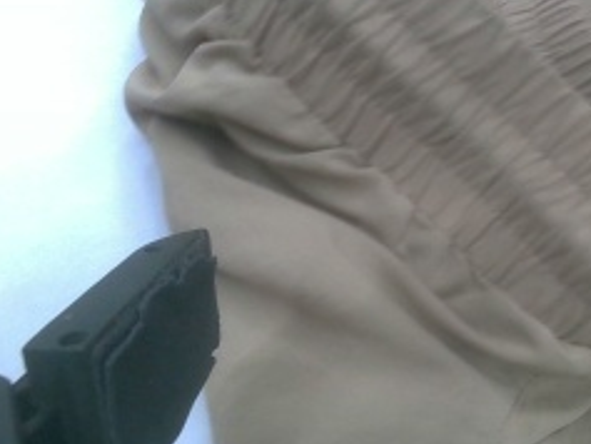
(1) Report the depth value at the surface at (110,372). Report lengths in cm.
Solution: Roughly 6.6 cm
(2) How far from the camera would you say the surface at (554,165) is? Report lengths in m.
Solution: Roughly 0.109 m
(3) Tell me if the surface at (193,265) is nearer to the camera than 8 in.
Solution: Yes
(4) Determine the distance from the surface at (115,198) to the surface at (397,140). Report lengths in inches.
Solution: Roughly 3.9 in
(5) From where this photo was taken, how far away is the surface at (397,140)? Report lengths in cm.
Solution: Roughly 13.3 cm
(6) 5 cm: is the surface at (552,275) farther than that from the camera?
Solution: Yes
